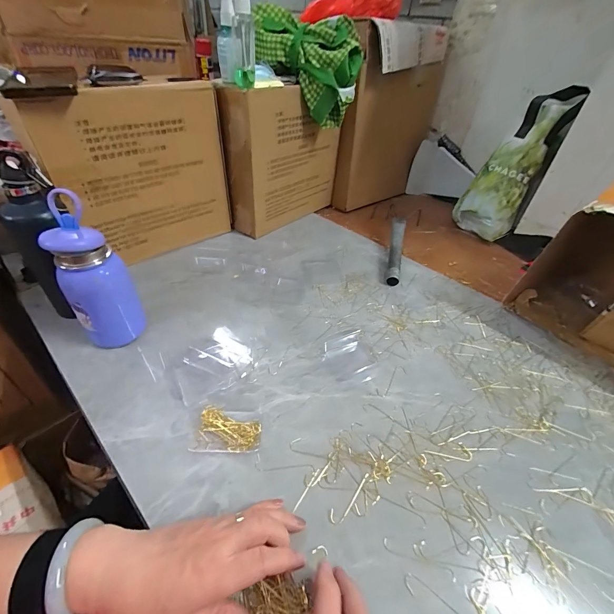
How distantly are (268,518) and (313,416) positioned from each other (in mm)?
133

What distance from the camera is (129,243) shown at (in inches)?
22.61

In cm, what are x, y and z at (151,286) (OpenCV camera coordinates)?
(-27.4, -3.6, 55.3)

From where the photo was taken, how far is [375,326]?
51.0cm

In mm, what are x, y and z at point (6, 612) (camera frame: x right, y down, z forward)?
(-209, 212, 218)

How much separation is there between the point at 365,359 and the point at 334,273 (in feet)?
0.716

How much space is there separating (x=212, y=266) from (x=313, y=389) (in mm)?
330

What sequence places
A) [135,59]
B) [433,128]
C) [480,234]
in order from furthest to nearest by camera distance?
[433,128], [480,234], [135,59]

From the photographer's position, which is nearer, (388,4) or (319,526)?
(319,526)

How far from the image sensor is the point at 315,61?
57.5cm

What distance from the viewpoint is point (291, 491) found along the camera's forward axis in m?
0.316

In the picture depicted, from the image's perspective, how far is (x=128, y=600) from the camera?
0.723 ft

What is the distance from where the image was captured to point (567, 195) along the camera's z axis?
0.692 metres

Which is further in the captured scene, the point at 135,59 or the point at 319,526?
the point at 135,59

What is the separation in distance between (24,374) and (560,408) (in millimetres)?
897

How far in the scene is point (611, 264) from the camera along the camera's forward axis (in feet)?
2.002

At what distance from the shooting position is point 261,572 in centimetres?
23.8

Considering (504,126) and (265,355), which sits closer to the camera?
(265,355)

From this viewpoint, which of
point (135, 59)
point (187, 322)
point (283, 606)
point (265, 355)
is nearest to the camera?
point (283, 606)

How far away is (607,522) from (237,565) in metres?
0.367

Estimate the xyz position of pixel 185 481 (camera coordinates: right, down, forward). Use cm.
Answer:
(-12.3, 17.7, 31.9)

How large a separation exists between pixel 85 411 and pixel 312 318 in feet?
1.061

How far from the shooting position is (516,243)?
782 millimetres
